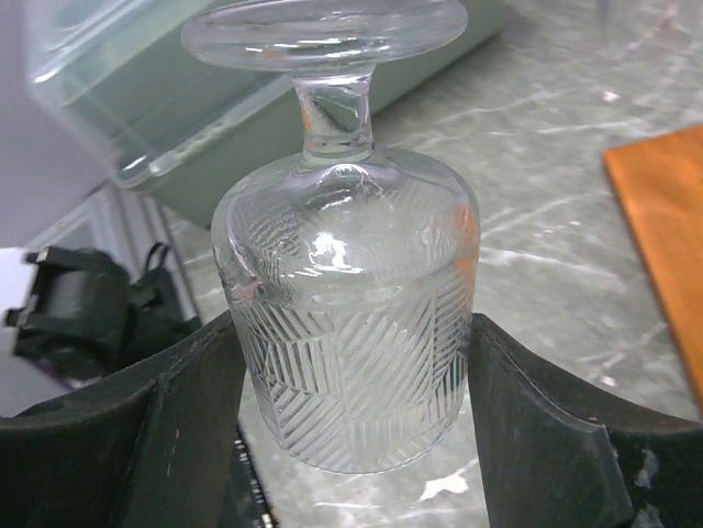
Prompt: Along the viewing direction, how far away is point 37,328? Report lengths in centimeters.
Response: approximately 33.0 cm

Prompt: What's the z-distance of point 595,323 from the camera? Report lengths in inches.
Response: approximately 13.2 in

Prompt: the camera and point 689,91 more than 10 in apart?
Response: yep

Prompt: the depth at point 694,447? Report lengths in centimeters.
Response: approximately 4.1 cm

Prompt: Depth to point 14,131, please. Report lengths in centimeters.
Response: approximately 55.7 cm

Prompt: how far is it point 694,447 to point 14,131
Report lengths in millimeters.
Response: approximately 682 mm

